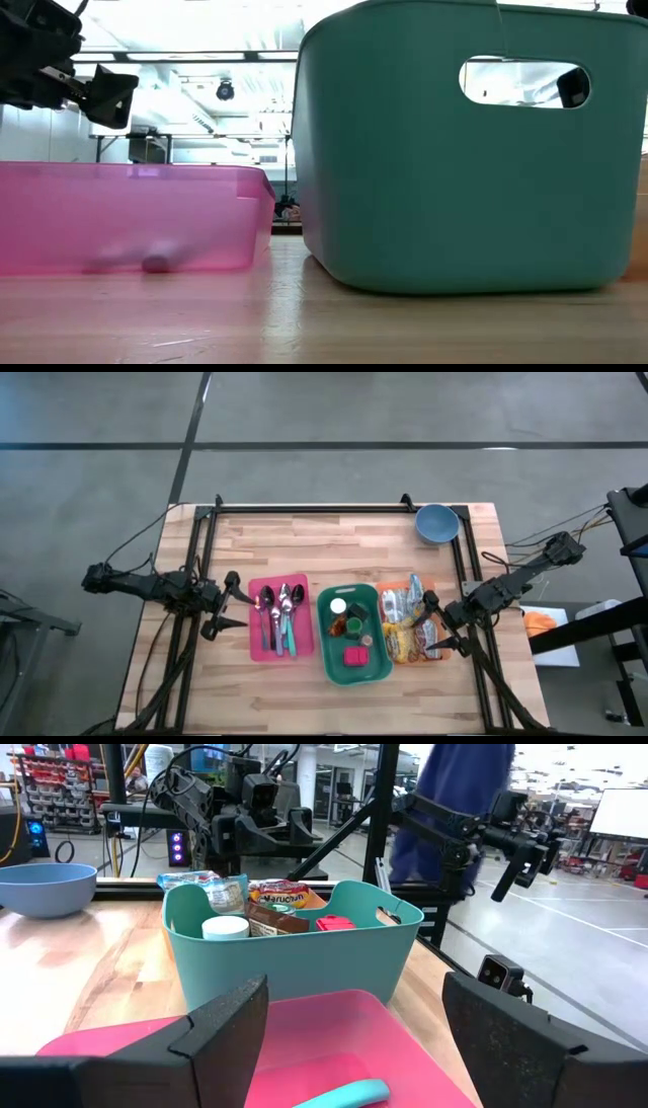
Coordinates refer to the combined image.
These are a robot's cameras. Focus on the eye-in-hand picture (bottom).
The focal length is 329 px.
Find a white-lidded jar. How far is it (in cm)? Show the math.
Pixel: (224, 928)
Edge pixels: (201, 928), (250, 928)
Apparent size = 250 - 201 = 49 px
True size ≈ 4.5 cm
Distance = focal length × true size / apparent size = 329 × 4.5 / 49 = 30.2 cm
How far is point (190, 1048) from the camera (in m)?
0.06
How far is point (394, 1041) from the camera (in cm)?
27.1
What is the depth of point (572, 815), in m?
4.18
